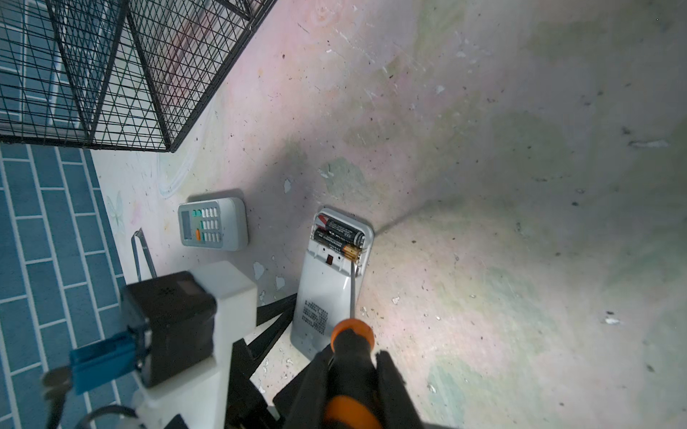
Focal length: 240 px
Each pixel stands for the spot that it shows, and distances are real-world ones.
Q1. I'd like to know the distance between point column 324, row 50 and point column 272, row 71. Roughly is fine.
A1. 0.06 metres

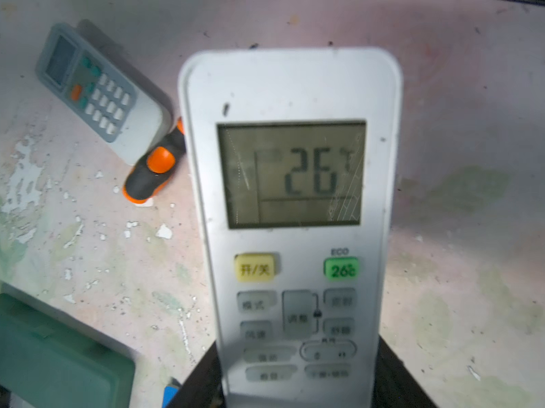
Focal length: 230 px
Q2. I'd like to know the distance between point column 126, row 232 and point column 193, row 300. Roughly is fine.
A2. 0.09 metres

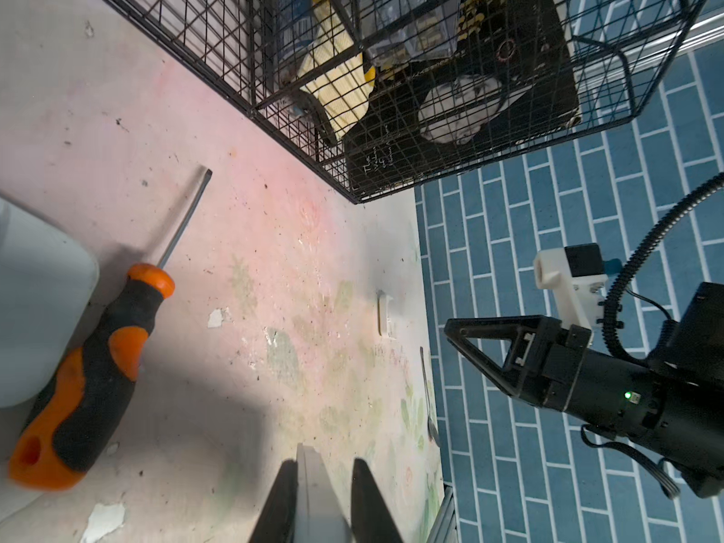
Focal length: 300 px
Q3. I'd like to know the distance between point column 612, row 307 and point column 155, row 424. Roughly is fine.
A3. 0.33 metres

